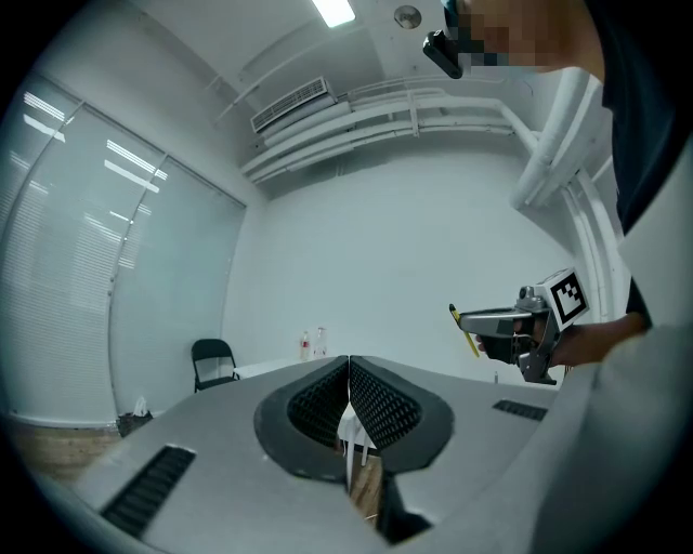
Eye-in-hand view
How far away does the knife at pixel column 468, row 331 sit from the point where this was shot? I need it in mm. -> ~206 mm
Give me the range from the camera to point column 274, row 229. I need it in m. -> ~1.941 m
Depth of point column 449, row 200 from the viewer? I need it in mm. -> ~1193 mm
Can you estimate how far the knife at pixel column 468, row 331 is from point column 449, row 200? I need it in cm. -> ~140.6 cm
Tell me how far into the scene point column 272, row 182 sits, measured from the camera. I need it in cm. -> ~225.8 cm
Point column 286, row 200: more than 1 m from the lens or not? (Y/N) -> Y
